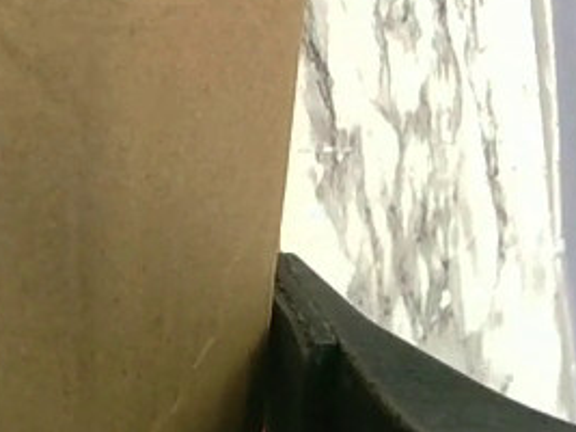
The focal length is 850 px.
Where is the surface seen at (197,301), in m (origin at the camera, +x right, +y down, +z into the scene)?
(-0.011, 0.010, 0.103)

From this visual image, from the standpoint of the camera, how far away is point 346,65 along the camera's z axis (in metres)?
0.376

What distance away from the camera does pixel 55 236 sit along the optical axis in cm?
8.2

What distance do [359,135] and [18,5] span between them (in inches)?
12.46

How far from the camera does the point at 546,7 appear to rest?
1.877 ft

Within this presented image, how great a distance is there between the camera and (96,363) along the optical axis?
91mm

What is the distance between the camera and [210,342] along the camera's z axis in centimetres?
10.8

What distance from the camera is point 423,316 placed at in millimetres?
419

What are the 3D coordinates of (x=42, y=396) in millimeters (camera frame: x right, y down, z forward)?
(-26, 19, 87)

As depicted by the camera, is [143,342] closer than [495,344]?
Yes

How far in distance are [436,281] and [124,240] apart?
35.6 centimetres

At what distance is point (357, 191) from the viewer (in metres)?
0.377

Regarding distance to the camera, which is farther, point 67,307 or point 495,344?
point 495,344

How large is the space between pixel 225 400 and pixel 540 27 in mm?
496

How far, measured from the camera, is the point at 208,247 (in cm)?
10.1

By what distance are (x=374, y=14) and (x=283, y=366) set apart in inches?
11.77

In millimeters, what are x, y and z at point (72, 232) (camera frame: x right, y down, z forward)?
(-22, 2, 83)

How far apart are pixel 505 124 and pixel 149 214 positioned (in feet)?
1.448

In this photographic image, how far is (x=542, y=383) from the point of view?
53.1cm

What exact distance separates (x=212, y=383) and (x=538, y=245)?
45.1 cm
